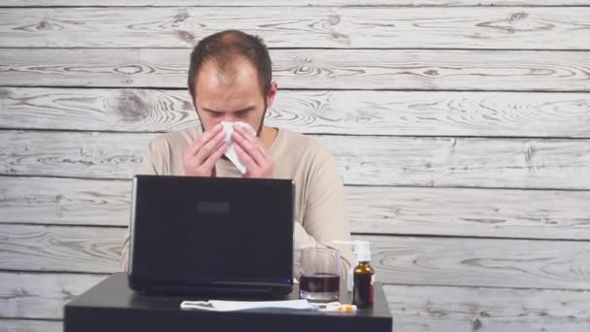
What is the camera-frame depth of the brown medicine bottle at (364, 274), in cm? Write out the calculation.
Edge pixels: (364, 241), (363, 308)
Real size across the view: about 13.6 cm
Apparent size = sqrt((364 - 363)^2 + (308 - 241)^2) = 67 px
Focal length: about 1430 px
Depth = focal length * real size / apparent size = 1430 * 13.6 / 67 = 290.3 cm
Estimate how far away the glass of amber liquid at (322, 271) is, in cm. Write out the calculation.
Edge pixels: (320, 247), (320, 302)
Real size across the view: about 11.2 cm
Apparent size = 302 - 247 = 55 px
Depth = focal length * real size / apparent size = 1430 * 11.2 / 55 = 291.2 cm
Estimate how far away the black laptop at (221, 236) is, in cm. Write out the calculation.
Edge pixels: (129, 236), (293, 236)
Real size across the view: about 32.5 cm
Apparent size = 293 - 129 = 164 px
Depth = focal length * real size / apparent size = 1430 * 32.5 / 164 = 283.4 cm
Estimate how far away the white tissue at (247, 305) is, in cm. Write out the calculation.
Edge pixels: (180, 305), (313, 306)
Real size across the view: about 25.7 cm
Apparent size = sqrt((313 - 180)^2 + (306 - 305)^2) = 133 px
Depth = focal length * real size / apparent size = 1430 * 25.7 / 133 = 276.3 cm
